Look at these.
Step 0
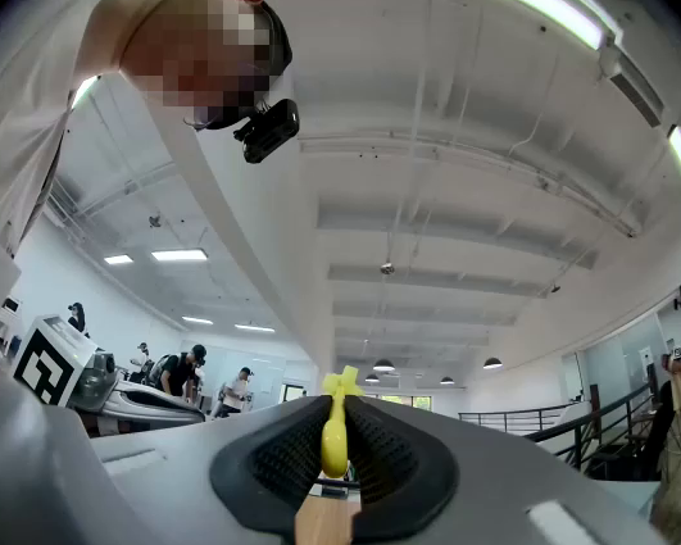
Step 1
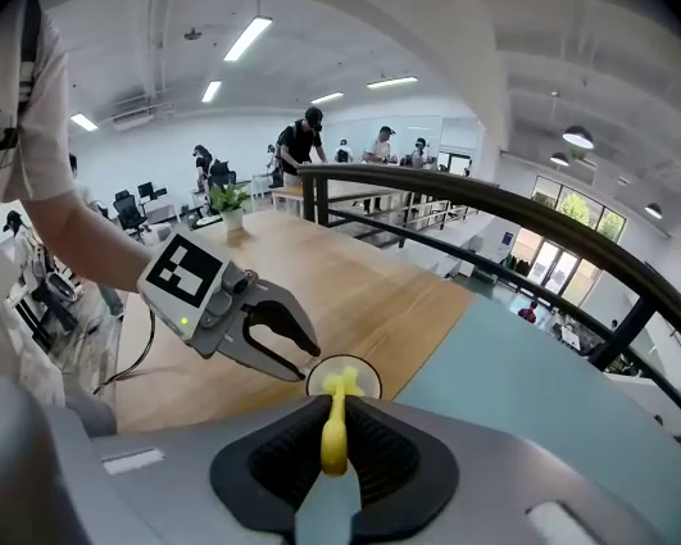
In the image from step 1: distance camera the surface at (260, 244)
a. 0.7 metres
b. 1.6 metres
a
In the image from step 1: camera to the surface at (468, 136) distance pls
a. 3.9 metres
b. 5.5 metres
a
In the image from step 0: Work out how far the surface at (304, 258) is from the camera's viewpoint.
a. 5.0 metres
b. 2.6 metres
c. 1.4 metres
b
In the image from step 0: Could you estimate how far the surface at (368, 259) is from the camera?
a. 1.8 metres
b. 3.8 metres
b
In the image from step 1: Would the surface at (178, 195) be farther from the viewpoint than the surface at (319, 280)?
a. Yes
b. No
a
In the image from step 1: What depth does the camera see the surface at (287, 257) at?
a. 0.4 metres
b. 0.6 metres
b
